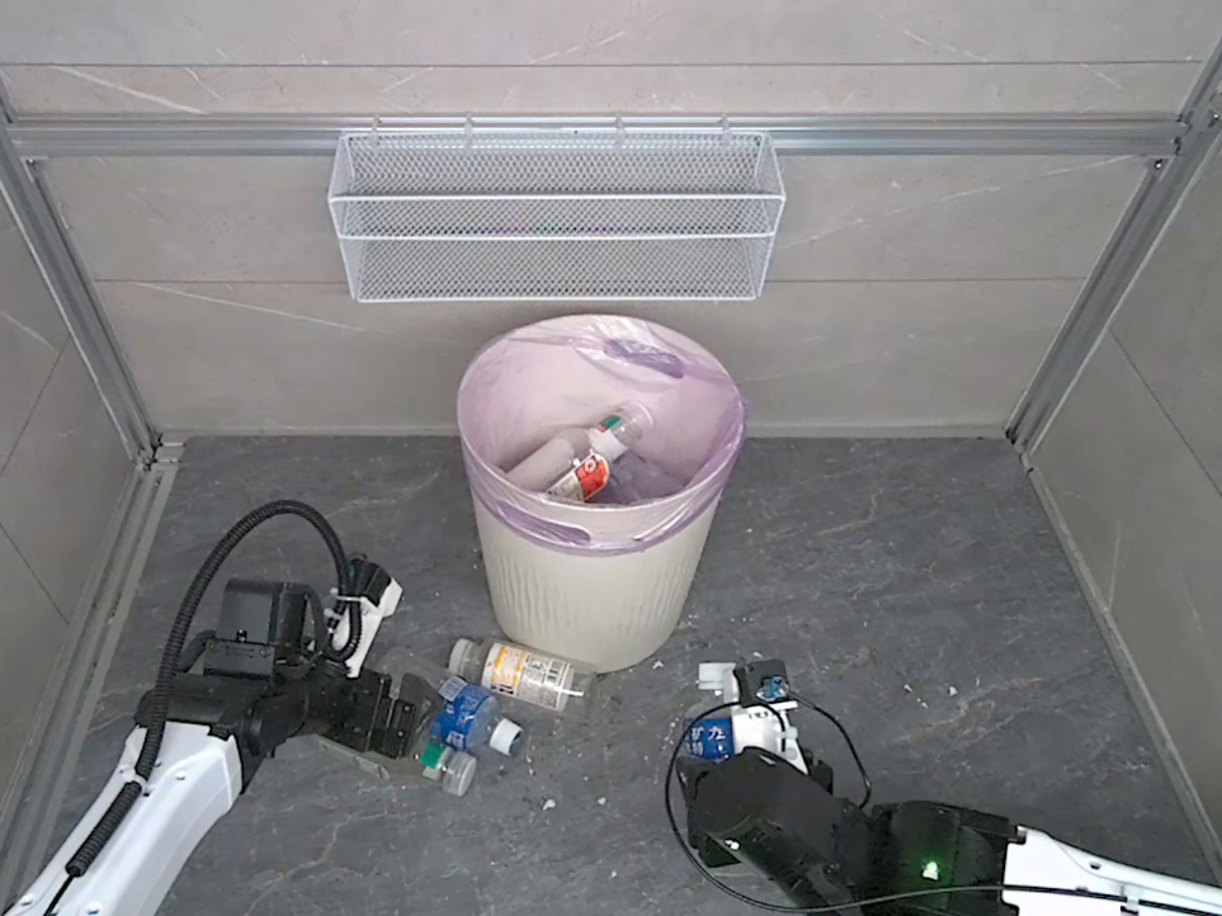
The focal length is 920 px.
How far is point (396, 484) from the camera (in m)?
1.18
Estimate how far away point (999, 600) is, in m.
1.07
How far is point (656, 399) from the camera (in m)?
0.97
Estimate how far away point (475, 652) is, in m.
0.96
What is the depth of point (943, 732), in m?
0.96
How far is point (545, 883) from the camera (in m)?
0.86
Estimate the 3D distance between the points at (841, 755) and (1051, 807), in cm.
20.3
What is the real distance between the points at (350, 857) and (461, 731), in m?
0.16
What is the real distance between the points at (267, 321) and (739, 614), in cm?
66.4
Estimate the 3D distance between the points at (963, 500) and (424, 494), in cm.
68.3
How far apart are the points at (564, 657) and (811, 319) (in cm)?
52.3
